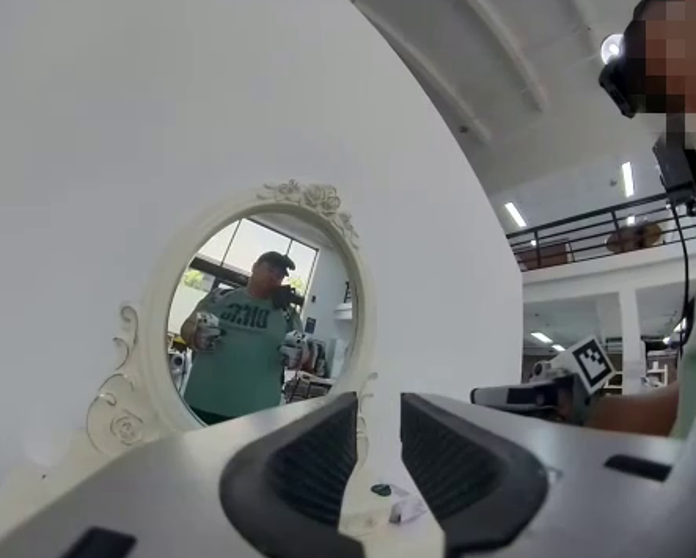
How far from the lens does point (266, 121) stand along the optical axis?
0.60 metres

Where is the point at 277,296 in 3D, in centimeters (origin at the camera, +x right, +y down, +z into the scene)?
(-17.9, 4.4, 59.6)

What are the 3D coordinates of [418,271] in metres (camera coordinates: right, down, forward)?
(0.265, -0.030, 0.866)

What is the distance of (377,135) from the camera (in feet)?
2.82

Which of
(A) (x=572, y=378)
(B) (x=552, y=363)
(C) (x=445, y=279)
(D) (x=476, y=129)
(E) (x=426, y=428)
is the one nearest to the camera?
(E) (x=426, y=428)

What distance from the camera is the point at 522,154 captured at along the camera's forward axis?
12.932 feet

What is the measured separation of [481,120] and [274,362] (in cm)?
588.4

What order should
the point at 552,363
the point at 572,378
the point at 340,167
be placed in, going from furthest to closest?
the point at 340,167 → the point at 552,363 → the point at 572,378

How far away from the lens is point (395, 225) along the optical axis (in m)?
0.83

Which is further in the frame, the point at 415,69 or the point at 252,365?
the point at 415,69

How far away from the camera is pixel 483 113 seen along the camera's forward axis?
12.907 ft

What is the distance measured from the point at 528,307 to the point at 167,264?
4638 mm

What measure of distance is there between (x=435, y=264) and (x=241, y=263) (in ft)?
2.40

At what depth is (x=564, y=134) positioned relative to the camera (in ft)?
10.34

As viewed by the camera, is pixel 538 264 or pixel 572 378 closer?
pixel 572 378

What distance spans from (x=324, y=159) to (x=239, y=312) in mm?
504

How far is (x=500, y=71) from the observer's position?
308.1 centimetres

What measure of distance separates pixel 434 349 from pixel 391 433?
0.35 metres

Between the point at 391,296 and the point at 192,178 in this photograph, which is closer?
the point at 192,178

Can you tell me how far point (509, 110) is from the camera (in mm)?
3623

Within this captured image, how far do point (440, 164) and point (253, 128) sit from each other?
94.7 cm

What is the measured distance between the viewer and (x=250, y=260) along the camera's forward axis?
0.57 m

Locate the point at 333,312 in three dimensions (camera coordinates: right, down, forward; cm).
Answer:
(-4.1, 9.3, 66.6)
